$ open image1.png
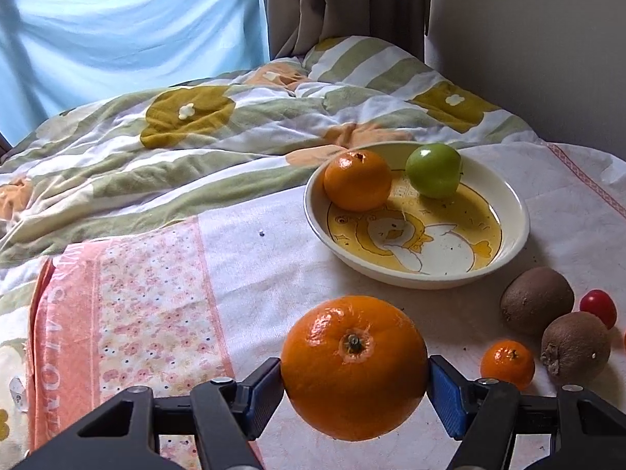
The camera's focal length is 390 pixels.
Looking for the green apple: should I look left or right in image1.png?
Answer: right
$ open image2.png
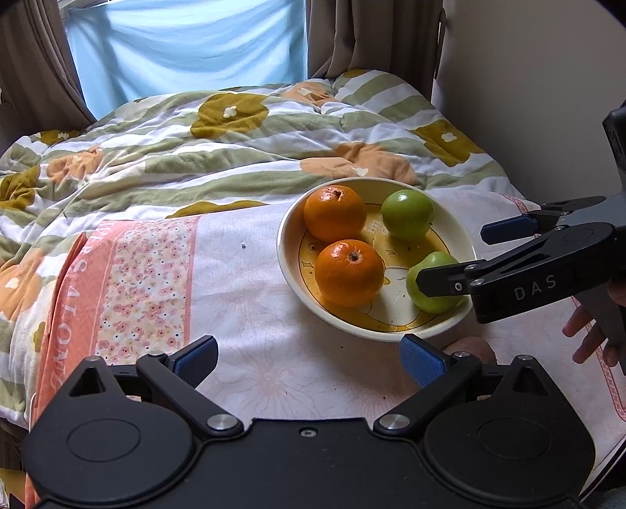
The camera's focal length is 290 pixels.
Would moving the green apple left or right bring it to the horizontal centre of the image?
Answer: left
